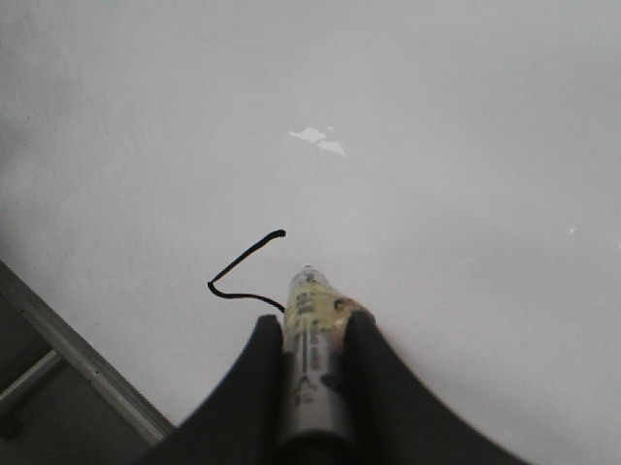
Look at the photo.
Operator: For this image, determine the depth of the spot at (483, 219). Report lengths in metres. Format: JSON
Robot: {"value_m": 0.167}
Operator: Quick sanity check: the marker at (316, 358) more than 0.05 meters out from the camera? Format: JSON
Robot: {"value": true}
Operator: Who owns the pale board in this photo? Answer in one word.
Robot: Unknown
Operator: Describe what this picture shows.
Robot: A pale, smooth board with a metal edge fills most of the view, and a short bent black line is drawn on it. A blurry pointed object with yellowish patches is held near the bottom between dark gripper parts, with its tip close to the line. A darker area with a light bar shows past the board's edge at the lower left.
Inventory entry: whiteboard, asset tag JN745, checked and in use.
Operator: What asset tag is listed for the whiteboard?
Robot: The whiteboard's asset tag is JN745.
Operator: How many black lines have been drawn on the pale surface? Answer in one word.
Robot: One
